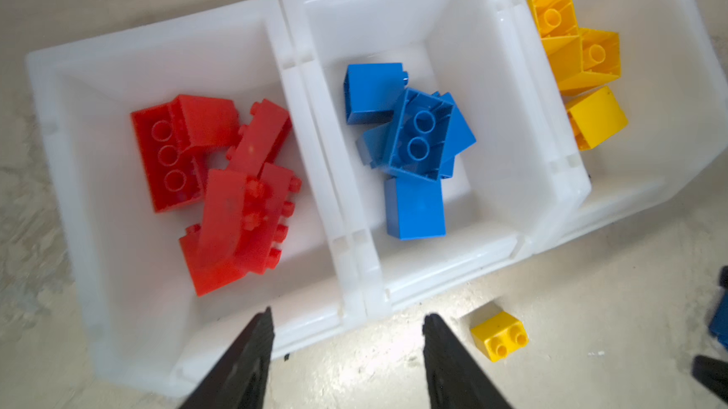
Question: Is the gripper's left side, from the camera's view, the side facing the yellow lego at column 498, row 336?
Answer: no

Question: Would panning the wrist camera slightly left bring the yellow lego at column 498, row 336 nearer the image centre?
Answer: no

